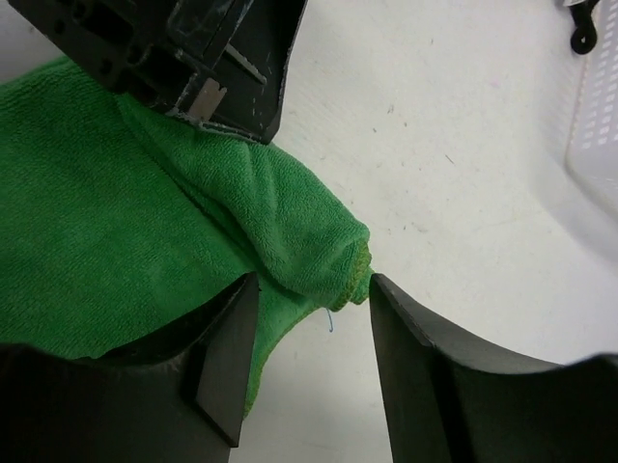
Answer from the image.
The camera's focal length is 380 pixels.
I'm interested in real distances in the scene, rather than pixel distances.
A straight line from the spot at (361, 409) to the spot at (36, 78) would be 23.7 cm long.
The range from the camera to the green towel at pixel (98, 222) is 15.6 cm.
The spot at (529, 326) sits 33.8 cm from the camera.
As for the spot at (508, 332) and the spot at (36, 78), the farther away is the spot at (508, 332).
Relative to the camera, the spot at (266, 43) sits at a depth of 12.7 cm.
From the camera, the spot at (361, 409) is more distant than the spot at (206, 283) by 6.1 cm.
